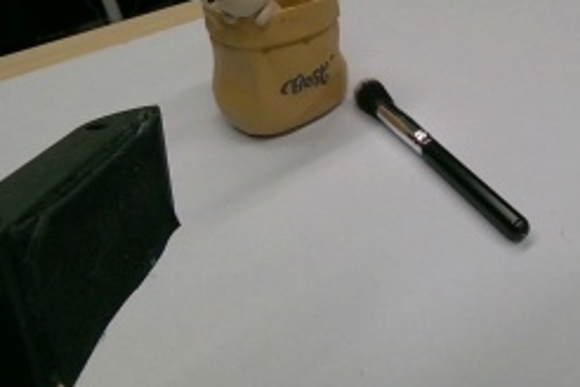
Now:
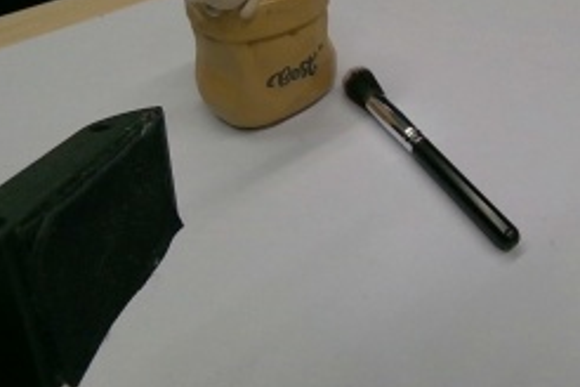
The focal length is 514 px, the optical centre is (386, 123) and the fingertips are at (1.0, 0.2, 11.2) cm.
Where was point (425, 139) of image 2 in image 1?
[434, 140]
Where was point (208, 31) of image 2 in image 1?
[225, 40]
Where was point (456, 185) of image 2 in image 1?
[466, 182]
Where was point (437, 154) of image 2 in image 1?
[446, 154]
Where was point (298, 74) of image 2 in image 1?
[310, 82]
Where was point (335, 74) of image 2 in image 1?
[347, 85]
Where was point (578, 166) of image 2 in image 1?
out of view
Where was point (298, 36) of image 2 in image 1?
[311, 45]
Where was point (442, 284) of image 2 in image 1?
[452, 274]
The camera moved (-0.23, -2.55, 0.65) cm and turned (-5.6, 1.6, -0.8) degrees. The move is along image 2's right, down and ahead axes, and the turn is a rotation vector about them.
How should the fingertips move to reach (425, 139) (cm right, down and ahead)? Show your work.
Same point in image 1: (434, 140)
Lens distortion: small
Without the rotation = (434, 140) rotated by (5.6, -1.6, 0.8) degrees = (420, 90)
Disparity in y = 90 − 139 = -49 px
Pixels from centre = 90 − 123 = -33 px
Depth = (focal length × move down − pixels from centre × move ahead) / disparity = (514 × (-2.55) − (-33) × 0.65) / (-49) = (-1310.7 − (-21.45)) / (-49) = -1289.25 / (-49) = 26.3 cm
Right of the camera = (x − centre x) × depth / focal length = (425 − 386) × 26.3 / 514 = 2.0 cm
Down from the camera = (y − centre y) × depth / focal length = (139 − 123) × 26.3 / 514 = 0.8 cm
From the fingertips = (right, down, depth) − fingertips = (2.0, 0.8, 26.3) − (1.0, 0.2, 11.2) = (1.0, 0.6, 15.1) cm
Would the fingertips close on that exact spot? no
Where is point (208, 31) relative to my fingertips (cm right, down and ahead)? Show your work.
Same point in image 1: (225, 40)
Lens distortion: small
Without the rotation = (225, 40) rotated by (5.6, -1.6, 0.8) degrees = (207, -16)
Disparity in y = -16 − 31 = -47 px
Pixels from centre = -16 − 123 = -139 px
Depth = (focal length × move down − pixels from centre × move ahead) / disparity = (514 × (-2.55) − (-139) × 0.65) / (-47) = (-1310.7 − (-90.35)) / (-47) = -1220.35 / (-47) = 26.0 cm
Right of the camera = (x − centre x) × depth / focal length = (208 − 386) × 26.0 / 514 = -9.0 cm
Down from the camera = (y − centre y) × depth / focal length = (31 − 123) × 26.0 / 514 = -4.7 cm
From the fingertips = (right, down, depth) − fingertips = (-9.0, -4.7, 26.0) − (1.0, 0.2, 11.2) = (-10.0, -4.9, 14.8) cm
Would the fingertips close on that exact spot? no
